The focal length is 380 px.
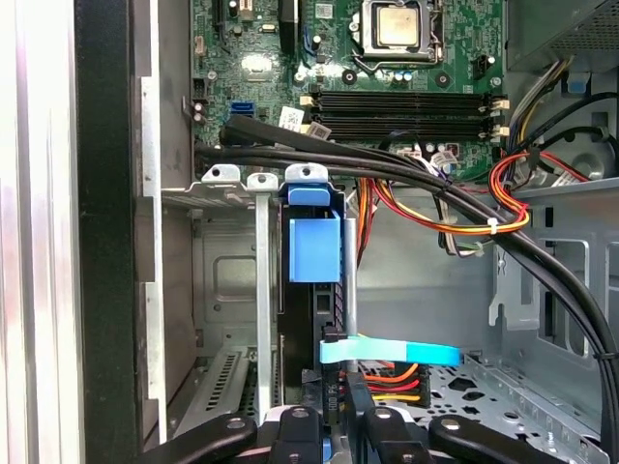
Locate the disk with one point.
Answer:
(314, 249)

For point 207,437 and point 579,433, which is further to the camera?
point 579,433

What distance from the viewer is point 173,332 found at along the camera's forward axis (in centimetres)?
23.6

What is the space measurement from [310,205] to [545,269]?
14.8 centimetres

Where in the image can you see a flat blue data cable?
(387, 353)

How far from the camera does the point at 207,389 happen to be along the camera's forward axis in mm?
229

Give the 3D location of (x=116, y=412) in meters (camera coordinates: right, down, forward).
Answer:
(-0.069, 0.063, 0.136)

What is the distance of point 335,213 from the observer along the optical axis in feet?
0.545

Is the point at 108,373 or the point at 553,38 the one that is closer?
the point at 108,373

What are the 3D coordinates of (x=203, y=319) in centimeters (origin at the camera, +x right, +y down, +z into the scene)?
(-8.4, 6.6, 30.2)

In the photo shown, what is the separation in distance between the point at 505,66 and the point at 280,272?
279 millimetres

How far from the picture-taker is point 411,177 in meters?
0.238

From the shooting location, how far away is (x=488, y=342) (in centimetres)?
32.4

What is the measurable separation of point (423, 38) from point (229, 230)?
0.213 m

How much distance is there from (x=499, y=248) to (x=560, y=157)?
0.123 m

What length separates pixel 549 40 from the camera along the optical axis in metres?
0.264

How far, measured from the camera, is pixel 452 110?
0.296 m

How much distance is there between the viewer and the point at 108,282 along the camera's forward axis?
5.29 inches

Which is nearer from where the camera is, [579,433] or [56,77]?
[56,77]
